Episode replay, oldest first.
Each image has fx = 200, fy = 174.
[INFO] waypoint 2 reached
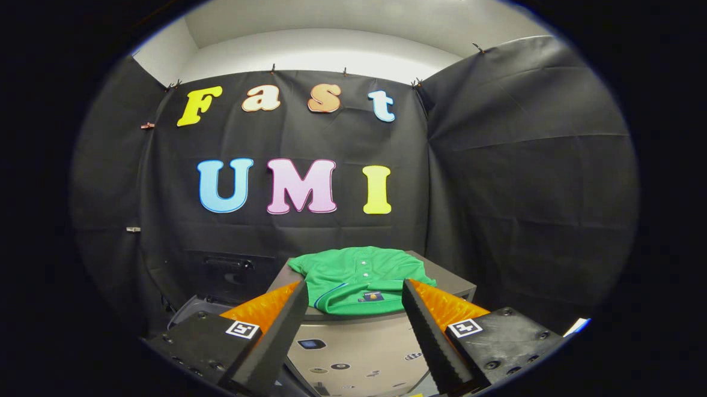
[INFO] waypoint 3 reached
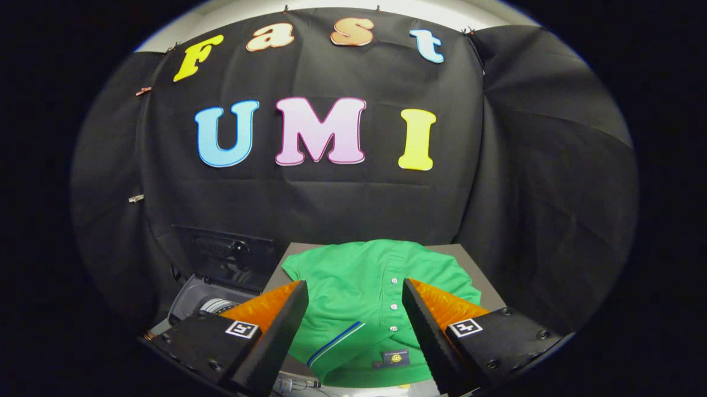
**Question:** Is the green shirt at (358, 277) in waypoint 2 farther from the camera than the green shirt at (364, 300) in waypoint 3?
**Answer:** yep

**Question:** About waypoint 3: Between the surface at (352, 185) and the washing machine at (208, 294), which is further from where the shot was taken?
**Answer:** the surface at (352, 185)

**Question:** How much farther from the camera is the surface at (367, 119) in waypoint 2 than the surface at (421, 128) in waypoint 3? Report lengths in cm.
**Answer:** 35.5 centimetres

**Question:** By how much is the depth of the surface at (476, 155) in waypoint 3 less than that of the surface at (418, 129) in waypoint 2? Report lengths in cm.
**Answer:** 35.1 centimetres

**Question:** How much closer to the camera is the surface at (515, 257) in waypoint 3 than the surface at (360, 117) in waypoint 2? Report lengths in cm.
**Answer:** 52.9 centimetres

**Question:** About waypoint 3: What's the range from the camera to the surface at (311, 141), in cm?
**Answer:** 73.7 centimetres

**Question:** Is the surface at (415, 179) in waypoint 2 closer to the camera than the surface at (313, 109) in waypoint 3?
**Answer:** nope

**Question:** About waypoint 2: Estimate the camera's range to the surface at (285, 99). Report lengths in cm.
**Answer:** 99.3 centimetres

